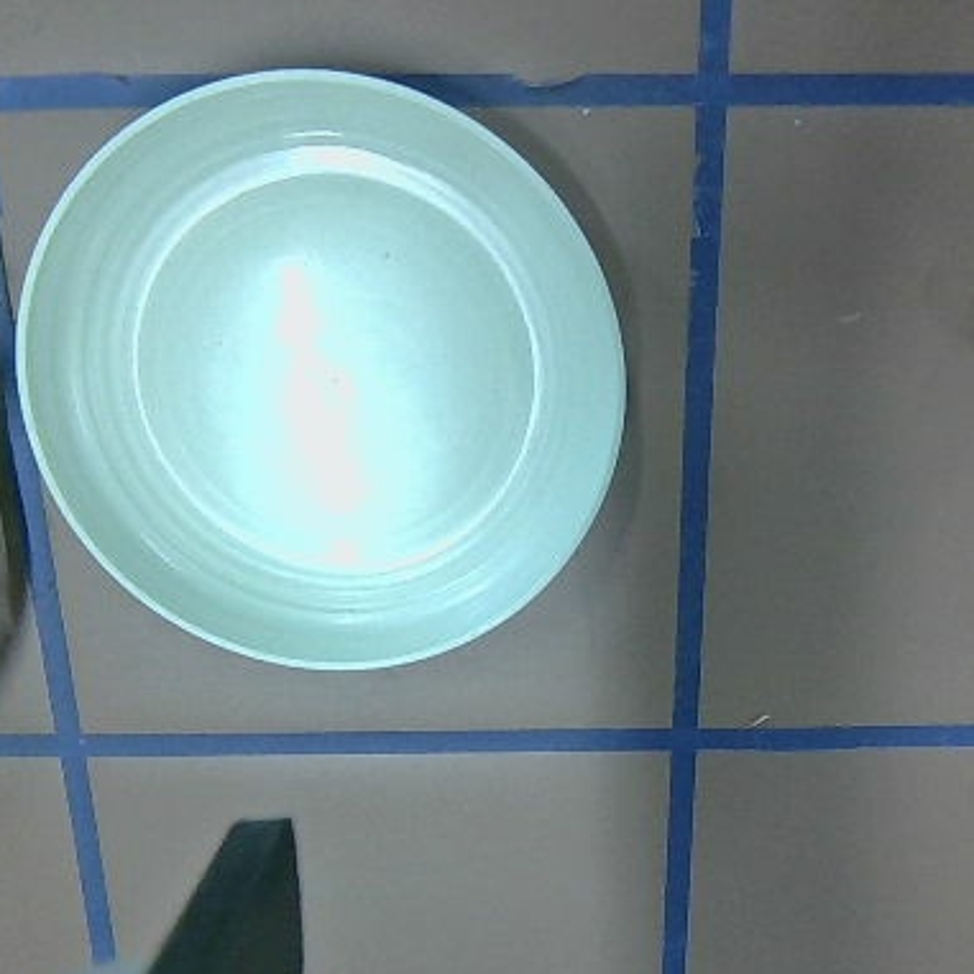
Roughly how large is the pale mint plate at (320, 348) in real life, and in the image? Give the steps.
True span ≈ 19.6 cm
Edge pixels: (19, 369), (622, 369)
Span in pixels = 622 − 19 = 603 px
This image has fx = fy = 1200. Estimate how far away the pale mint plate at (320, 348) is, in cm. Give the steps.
Depth = focal length × true span ÷ span in pixels = 1200 × 19.6 ÷ 603 = 39.0 cm
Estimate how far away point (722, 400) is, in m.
0.42
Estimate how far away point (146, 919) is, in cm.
49.5
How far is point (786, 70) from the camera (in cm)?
38.1
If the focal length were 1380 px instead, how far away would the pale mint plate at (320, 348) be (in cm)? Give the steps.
Depth = focal length × true span ÷ span in pixels = 1380 × 19.6 ÷ 603 = 44.9 cm
